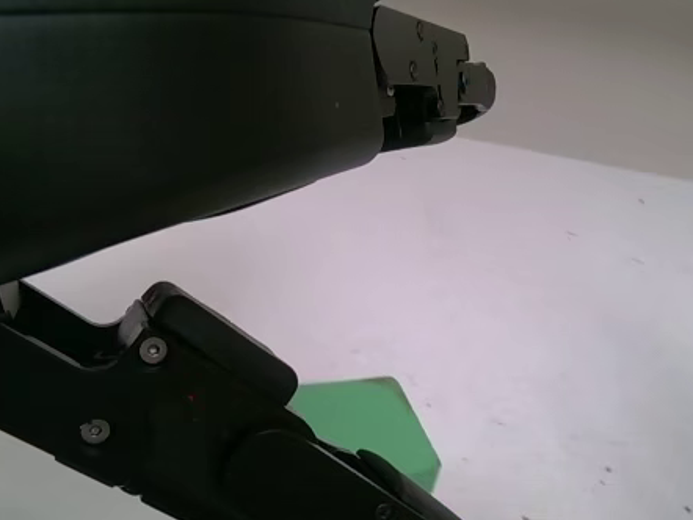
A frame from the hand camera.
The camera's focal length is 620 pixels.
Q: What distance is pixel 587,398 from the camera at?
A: Maybe 12.2 inches.
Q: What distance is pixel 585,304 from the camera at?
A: Maybe 15.0 inches.
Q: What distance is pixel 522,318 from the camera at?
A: Maybe 14.1 inches.
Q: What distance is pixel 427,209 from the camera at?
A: Maybe 17.9 inches.
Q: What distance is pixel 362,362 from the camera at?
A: Maybe 12.3 inches.
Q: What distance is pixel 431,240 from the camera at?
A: Maybe 16.5 inches.
